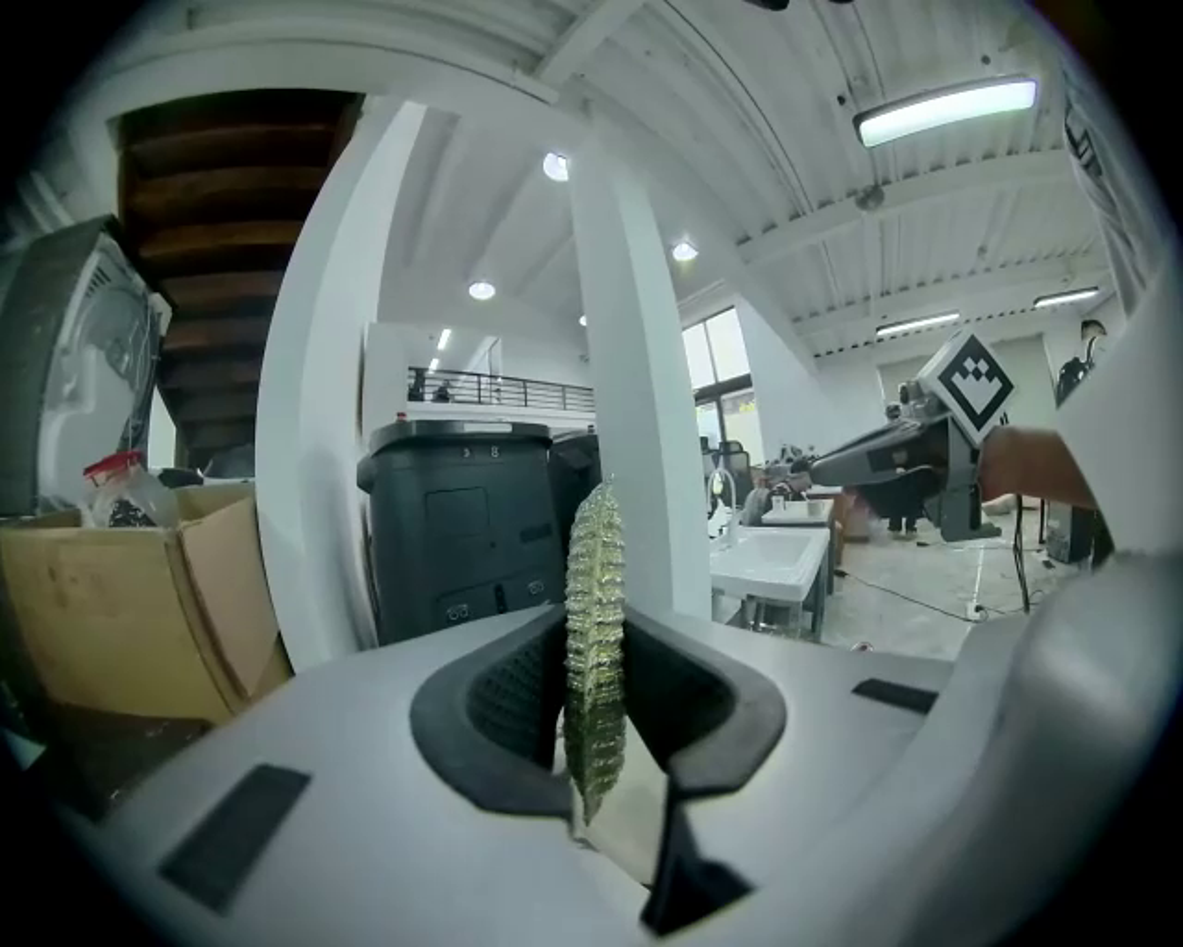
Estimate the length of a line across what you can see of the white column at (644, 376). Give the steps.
Physical size ≈ 29.1 cm
Endpoints: (594, 384), (686, 371)
Size in the image = √((686 - 594)² + (384 - 371)²) = 93 px
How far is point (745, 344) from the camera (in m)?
4.86
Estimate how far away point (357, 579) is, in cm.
89.6
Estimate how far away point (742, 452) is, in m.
3.32
